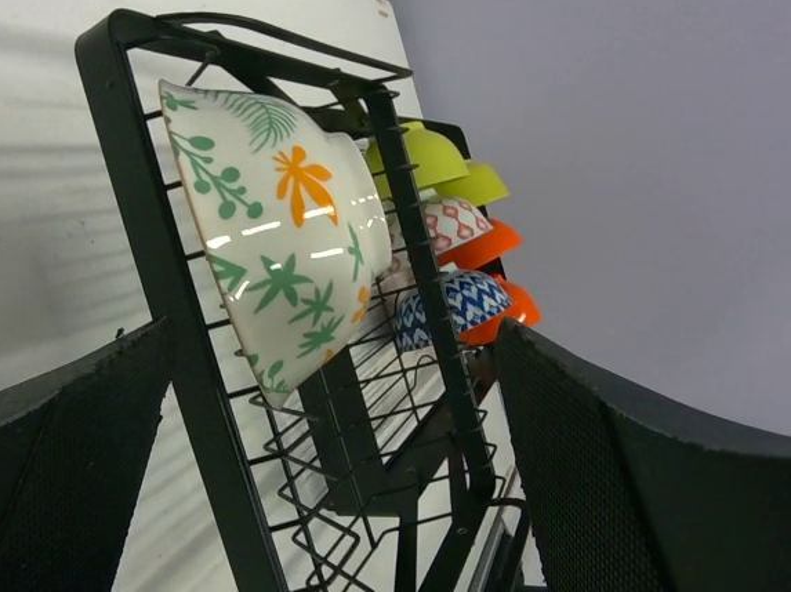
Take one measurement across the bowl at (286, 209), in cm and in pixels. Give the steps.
True span ~ 8.9 cm
Edge pixels: (247, 92), (334, 354)
Span in pixels = sqrt((334 - 247)**2 + (354 - 92)**2) = 276 px
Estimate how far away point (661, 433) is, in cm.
7.2
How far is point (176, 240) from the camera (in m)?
0.164
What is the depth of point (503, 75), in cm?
76.8
